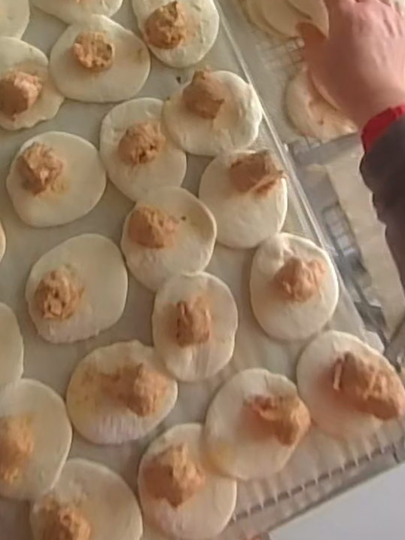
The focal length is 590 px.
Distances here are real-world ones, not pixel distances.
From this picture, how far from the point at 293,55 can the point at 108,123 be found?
0.217m

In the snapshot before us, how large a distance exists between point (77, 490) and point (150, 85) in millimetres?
385

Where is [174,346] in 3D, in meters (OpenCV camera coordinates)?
(-0.029, 0.069, 0.581)

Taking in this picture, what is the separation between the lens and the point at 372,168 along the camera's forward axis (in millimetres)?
474

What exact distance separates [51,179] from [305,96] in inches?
10.96

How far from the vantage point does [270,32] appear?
0.606 m

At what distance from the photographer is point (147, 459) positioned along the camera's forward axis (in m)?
0.569

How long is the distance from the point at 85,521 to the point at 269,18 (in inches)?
20.15

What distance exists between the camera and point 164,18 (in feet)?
1.780

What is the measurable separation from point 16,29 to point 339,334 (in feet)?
1.446

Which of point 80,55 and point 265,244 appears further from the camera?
point 265,244

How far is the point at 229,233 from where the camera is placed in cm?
58.6

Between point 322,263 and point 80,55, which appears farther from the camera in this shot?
point 322,263

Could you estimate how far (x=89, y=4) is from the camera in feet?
1.804

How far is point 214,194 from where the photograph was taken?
585 millimetres

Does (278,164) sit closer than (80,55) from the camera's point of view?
No

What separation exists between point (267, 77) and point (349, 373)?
29.9 cm

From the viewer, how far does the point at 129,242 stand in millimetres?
560

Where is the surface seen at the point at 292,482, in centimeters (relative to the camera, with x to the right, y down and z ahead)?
(7.9, 19.0, 60.8)

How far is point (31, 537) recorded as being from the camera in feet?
1.827

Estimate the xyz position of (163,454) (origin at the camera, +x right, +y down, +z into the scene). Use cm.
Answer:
(-3.8, 15.9, 56.2)
